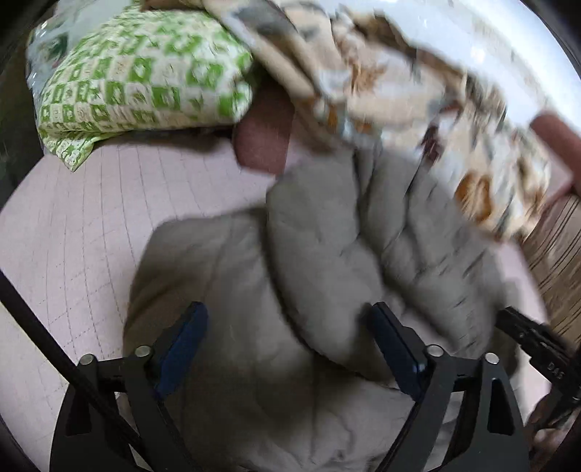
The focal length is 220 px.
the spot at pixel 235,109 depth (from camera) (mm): 237
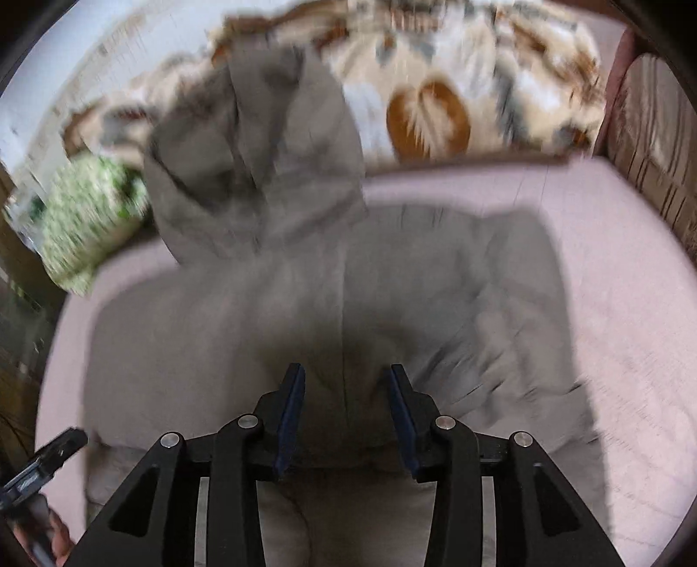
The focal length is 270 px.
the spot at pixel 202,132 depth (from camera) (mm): 240
